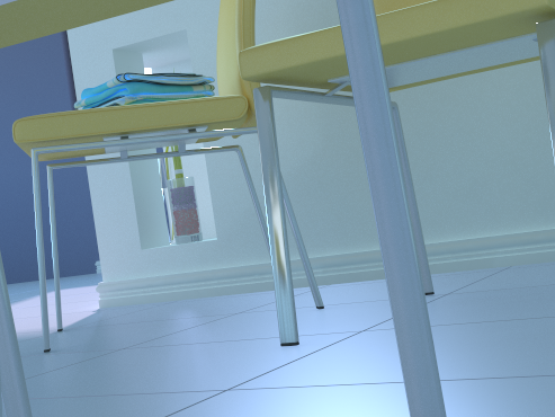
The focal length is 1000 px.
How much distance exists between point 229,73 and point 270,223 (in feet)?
2.26

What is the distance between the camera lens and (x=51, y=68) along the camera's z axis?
526 centimetres

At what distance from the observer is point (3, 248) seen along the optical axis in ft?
18.0

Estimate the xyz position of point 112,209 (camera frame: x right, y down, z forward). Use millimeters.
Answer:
(-406, 1, 2429)

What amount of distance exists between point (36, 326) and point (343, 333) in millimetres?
1054

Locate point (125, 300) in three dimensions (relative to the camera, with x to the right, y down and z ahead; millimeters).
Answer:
(-370, 223, 2411)

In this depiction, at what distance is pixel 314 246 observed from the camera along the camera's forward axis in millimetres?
2186

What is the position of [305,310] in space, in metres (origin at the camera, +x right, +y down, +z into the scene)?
(0.05, 0.17, 1.68)

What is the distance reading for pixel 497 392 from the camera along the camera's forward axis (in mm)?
808

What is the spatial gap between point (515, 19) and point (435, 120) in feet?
3.08

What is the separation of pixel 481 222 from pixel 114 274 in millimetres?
918

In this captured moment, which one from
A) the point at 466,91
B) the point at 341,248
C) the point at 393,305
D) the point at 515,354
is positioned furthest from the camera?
the point at 341,248

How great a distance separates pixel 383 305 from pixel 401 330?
894 millimetres

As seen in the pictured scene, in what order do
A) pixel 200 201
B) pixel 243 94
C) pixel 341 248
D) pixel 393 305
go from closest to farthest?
pixel 393 305, pixel 243 94, pixel 341 248, pixel 200 201

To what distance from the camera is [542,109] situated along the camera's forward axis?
1952mm

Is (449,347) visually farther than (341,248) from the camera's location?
No

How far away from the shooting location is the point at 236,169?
2264 millimetres

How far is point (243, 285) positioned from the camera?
2258 mm

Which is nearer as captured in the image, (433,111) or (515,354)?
(515,354)

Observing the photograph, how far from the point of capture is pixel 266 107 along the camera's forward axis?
127cm

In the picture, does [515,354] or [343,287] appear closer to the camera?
[515,354]

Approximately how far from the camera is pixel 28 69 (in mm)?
5331

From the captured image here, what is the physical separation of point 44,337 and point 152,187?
37.0 inches
